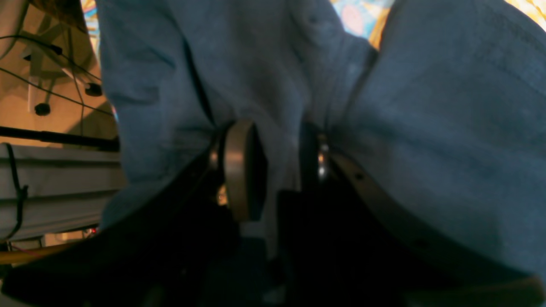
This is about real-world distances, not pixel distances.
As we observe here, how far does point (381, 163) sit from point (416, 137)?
0.77 inches

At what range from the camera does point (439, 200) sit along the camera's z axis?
10.5 cm

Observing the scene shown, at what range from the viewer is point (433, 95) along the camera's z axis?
0.11 meters

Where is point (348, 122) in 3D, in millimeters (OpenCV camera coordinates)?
(36, -15, 112)

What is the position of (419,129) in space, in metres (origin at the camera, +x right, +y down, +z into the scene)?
(0.066, -0.011, 0.106)

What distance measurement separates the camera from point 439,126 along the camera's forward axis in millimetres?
105

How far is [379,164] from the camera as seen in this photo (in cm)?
11.0

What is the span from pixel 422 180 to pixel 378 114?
0.04 m

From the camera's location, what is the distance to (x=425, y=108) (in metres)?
0.11

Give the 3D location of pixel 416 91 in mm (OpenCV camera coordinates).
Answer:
(66, -29, 107)

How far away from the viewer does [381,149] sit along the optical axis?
0.11 meters

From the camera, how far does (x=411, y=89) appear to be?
108 millimetres

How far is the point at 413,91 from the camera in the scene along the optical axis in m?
0.11

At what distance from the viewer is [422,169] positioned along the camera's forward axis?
10.7 cm

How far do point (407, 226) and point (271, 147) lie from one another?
6.6cm

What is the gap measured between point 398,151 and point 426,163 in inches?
0.53
